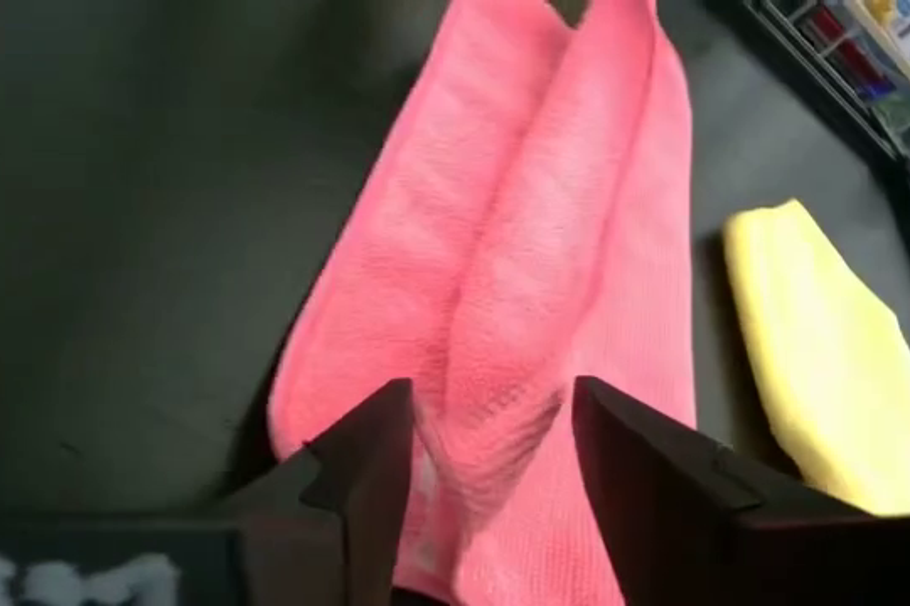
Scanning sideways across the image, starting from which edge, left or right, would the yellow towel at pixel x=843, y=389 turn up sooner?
Right.
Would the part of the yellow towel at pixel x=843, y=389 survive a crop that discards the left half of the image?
Yes.
